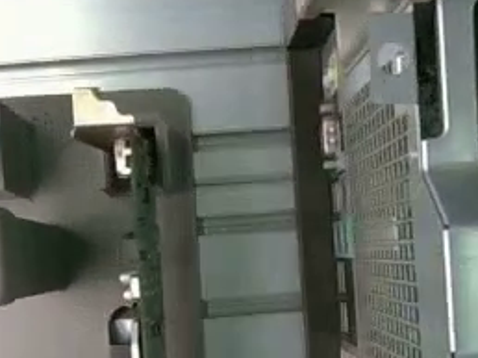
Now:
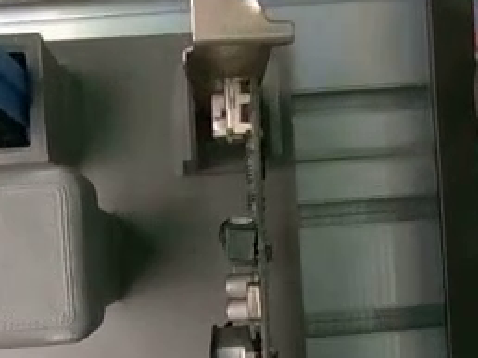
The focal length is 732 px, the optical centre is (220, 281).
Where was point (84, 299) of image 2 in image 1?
[1, 281]
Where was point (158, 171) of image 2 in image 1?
[91, 193]
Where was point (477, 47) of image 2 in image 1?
[322, 102]
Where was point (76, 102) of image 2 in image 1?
[30, 143]
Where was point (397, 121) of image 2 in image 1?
[276, 154]
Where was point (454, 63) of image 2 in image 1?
[305, 116]
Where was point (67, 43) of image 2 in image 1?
[21, 98]
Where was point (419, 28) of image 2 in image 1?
[288, 85]
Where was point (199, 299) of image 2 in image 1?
[122, 288]
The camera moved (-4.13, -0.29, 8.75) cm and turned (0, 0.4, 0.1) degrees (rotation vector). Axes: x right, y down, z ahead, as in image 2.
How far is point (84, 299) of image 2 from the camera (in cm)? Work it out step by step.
Same point in image 1: (1, 281)
Lens distortion: small
With the camera's turn undone = (1, 281) rotated by (0, -0.4, -0.1) degrees = (-5, 281)
Disparity in x = -5 - 84 = -89 px
Pixels from centre = -5 - 220 = -225 px
Depth = (focal length · move right - pixels from centre · move ahead) / disparity = (732 · (-4.13) - (-225) · 8.75) / (-89) = (-3023.16 - (-1968.75)) / (-89) = -1054.41 / (-89) = 11.8 cm
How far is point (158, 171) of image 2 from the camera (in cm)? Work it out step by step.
Same point in image 1: (91, 193)
Lens distortion: small
With the camera's turn undone = (91, 193) rotated by (0, -0.4, -0.1) degrees = (86, 193)
Disparity in x = 86 - 158 = -72 px
Pixels from centre = 86 - 220 = -134 px
Depth = (focal length · move right - pixels from centre · move ahead) / disparity = (732 · (-4.13) - (-134) · 8.75) / (-72) = (-3023.16 - (-1172.5)) / (-72) = -1850.66 / (-72) = 25.7 cm
